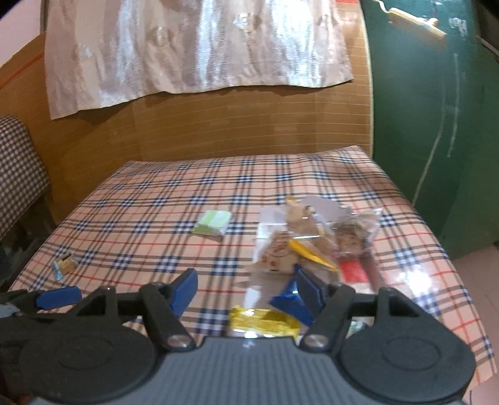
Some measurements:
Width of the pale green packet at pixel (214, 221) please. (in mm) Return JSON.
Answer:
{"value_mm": 57}
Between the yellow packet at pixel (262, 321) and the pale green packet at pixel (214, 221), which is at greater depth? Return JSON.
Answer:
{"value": "pale green packet"}
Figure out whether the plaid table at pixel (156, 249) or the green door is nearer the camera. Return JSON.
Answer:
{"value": "plaid table"}
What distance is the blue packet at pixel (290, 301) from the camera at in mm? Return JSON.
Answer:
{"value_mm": 238}
